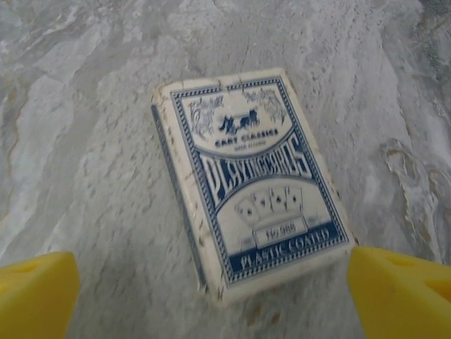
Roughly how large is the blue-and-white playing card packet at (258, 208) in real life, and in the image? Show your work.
Real size ≈ 8.9 cm
Edge pixels: (215, 78), (283, 281)
Apparent size = √((283 - 215)² + (281 - 78)²) = 214 px
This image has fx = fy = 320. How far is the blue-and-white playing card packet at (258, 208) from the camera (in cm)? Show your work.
Depth = focal length · real size / apparent size = 320 · 8.9 / 214 = 13.3 cm
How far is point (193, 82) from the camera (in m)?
0.140
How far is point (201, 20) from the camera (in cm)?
17.8
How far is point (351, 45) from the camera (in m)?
0.200
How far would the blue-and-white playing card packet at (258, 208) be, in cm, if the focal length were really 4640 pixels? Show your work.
Depth = focal length · real size / apparent size = 4640 · 8.9 / 214 = 193.0 cm
